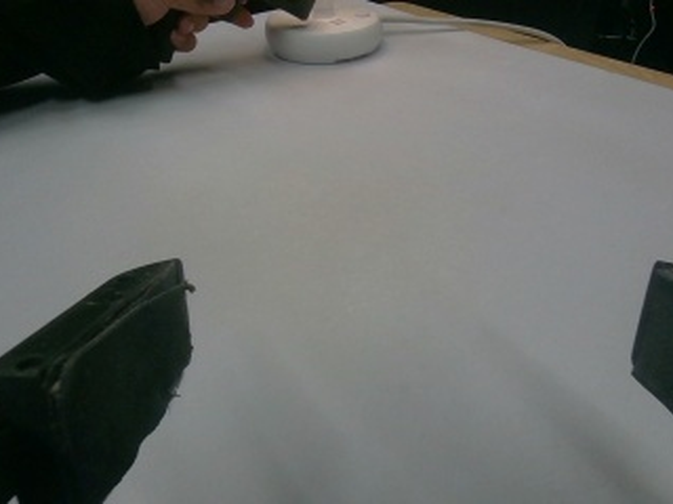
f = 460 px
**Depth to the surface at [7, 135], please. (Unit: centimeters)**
Roughly 35.4 centimeters

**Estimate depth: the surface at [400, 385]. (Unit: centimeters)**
Roughly 17.2 centimeters

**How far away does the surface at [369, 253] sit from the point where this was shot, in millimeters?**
Roughly 231 millimeters

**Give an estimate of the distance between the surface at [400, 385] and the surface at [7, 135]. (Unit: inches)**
Roughly 13.9 inches

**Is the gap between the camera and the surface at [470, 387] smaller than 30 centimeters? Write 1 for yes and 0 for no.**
1

